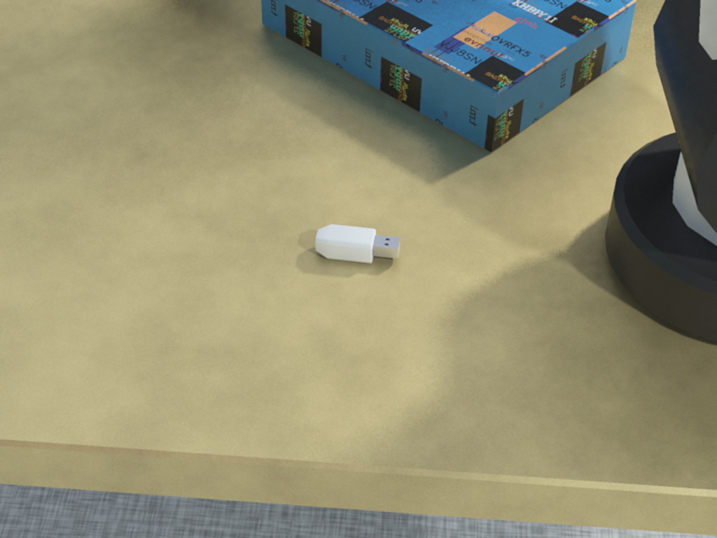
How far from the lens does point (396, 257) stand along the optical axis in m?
0.61

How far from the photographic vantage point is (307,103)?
0.70 m

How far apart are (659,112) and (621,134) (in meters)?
0.03

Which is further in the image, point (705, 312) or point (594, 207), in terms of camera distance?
point (594, 207)

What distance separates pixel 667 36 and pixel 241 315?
8.92 inches

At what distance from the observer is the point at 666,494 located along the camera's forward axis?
1.696ft

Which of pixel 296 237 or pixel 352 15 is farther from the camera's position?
pixel 352 15

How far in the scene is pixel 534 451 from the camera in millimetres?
528

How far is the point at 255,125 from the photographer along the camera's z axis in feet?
2.24

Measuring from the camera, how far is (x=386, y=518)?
1539mm

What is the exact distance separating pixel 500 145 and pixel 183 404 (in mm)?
233

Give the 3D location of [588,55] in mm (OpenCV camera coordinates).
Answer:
(125, -116, 699)

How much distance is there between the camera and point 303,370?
0.56 metres

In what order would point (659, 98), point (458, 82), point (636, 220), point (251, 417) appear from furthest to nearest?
point (659, 98) > point (458, 82) > point (636, 220) > point (251, 417)

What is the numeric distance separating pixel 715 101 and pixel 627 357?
0.406 feet

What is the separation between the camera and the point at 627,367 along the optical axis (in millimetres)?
563

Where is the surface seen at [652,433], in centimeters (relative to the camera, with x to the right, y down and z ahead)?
(12.3, 6.9, 53.6)
